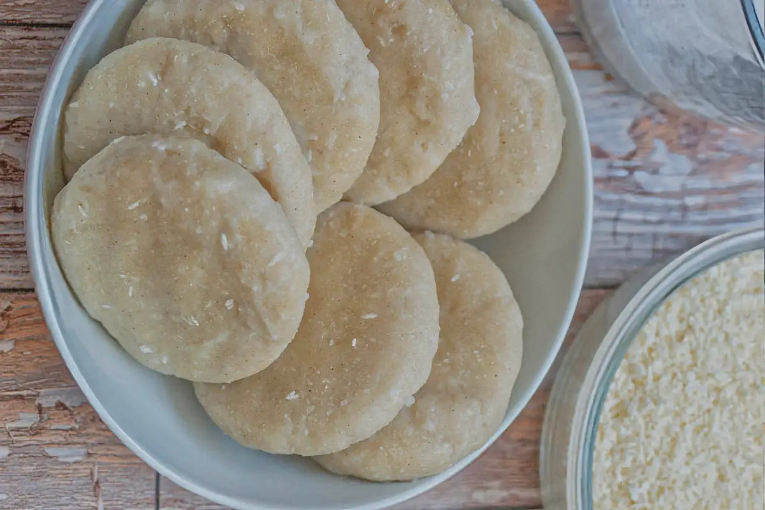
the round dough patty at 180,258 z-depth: 333 millimetres
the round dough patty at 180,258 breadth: 83 millimetres
